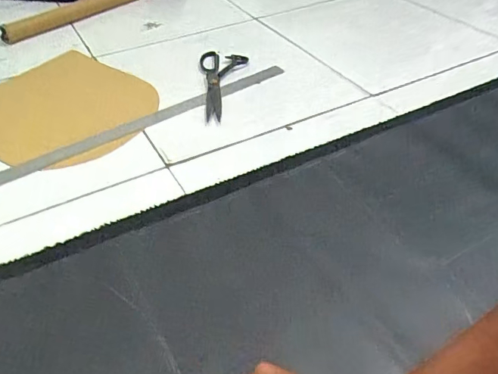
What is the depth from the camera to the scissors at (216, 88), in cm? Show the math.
Edge pixels: (238, 54), (206, 123)
True size parallel to the image plane ~ 14.3 cm
Size in the image = sqrt((238 - 206)**2 + (123 - 54)**2) = 76 px
Focal length ~ 450 px
Distance from the camera = focal length * true size / size in the image = 450 * 14.3 / 76 = 84.7 cm
